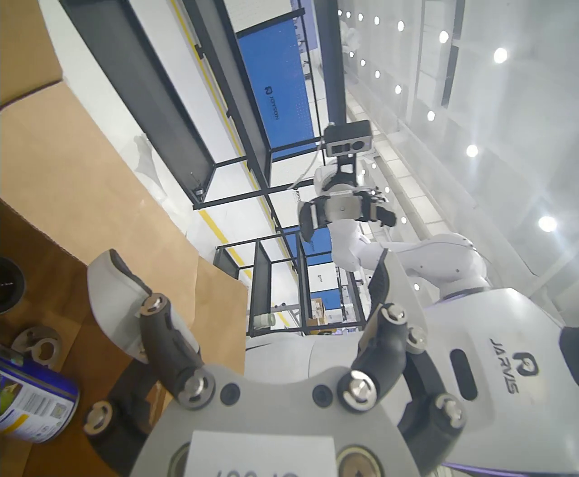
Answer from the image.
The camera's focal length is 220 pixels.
> Pick the nearer of point (183, 74) and point (413, 137).
Point (183, 74).
> Pick the nearer of point (211, 236) and point (457, 140).
Point (211, 236).
> Pick the nearer of point (444, 133) and point (241, 35).
Point (241, 35).
